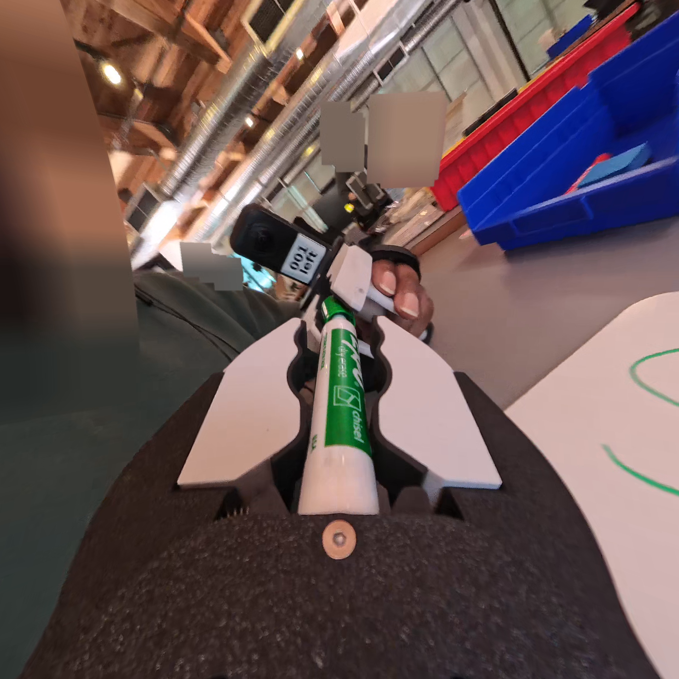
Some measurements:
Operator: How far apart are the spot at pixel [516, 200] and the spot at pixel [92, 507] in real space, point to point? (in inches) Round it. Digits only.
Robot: 21
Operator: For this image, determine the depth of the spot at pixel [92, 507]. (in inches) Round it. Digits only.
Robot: 7
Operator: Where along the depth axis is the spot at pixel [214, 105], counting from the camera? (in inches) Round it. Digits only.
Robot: 121
